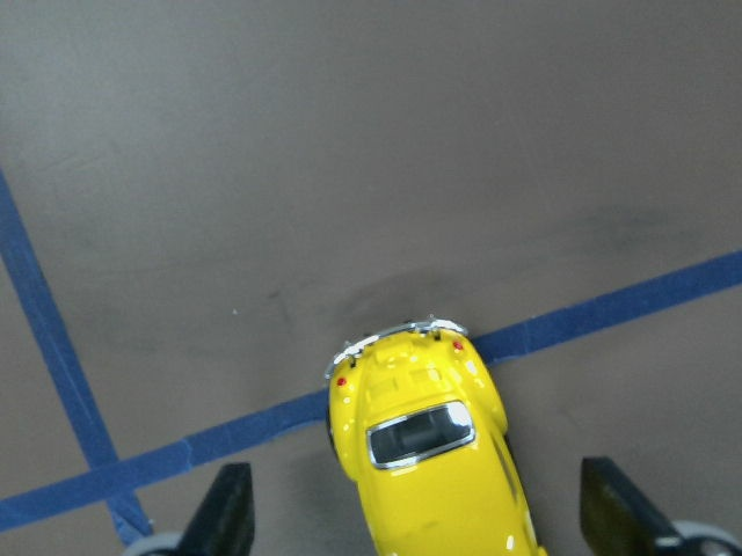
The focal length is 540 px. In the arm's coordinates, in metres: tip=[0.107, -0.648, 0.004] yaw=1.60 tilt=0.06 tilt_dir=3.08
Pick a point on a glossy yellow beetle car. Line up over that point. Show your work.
Glossy yellow beetle car: pixel (429, 475)
Going straight down, the gripper lands at: (413, 471)
Error right in the picture ≈ 0.002 m
Error up in the picture ≈ 0.012 m
Picture right, in the arm's axes = (cos(yaw), sin(yaw)) = (cos(1.60), sin(1.60)) = (-0.029, 1.000)
Picture up, in the arm's axes = (-sin(yaw), cos(yaw)) = (-1.000, -0.029)
Move = error right * picture right + error up * picture up = 0.002 * (-0.029, 1.000) + 0.012 * (-1.000, -0.029) = (-0.012, 0.002) m
Goal = tip + move = (0.107, -0.648) + (-0.012, 0.002) = (0.095, -0.646) m
Length of the move = sqrt((-0.012)^2 + 0.002^2) = 0.012 m
Lined up to begin with (within 0.02 m)? 0.012 < 0.02, so yes
